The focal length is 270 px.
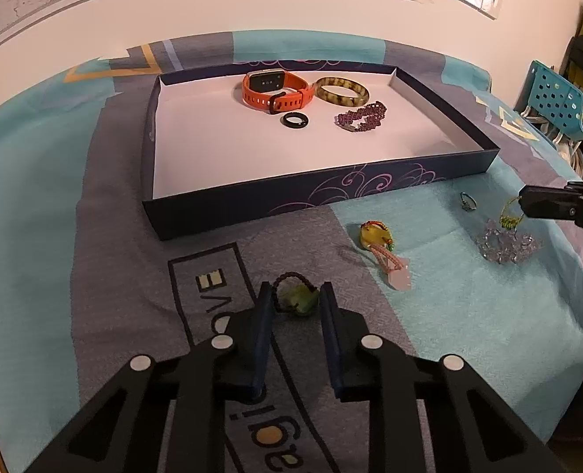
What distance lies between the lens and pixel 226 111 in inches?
8.81

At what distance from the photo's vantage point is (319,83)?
0.887ft

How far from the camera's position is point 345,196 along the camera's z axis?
16.9 cm

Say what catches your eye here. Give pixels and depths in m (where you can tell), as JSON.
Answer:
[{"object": "yellow-green trinket", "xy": [511, 219], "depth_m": 0.143}, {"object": "bangle", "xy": [342, 91]}, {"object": "purple bead bracelet", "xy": [363, 114]}, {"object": "orange watch", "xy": [277, 89]}, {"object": "green charm", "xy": [299, 301], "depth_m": 0.127}, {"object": "black ring", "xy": [295, 121]}]

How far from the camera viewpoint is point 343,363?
0.246 ft

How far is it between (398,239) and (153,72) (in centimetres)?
35.1

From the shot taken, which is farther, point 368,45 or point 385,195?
point 368,45

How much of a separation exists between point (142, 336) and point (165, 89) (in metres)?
0.233

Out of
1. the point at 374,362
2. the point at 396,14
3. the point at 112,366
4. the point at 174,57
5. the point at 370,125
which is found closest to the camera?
the point at 374,362

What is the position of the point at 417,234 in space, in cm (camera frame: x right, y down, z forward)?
(8.2, 0.0, 16.4)

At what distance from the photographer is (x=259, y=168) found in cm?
18.2

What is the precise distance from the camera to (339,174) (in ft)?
0.490

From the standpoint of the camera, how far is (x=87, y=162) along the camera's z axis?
174 mm

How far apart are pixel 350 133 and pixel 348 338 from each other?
188 mm

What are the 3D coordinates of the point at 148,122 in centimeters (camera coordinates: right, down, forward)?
(-10.3, -8.0, 16.2)

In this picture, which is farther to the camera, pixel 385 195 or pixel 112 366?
pixel 385 195

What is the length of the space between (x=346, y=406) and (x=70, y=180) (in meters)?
0.244

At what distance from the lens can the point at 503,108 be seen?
0.382m
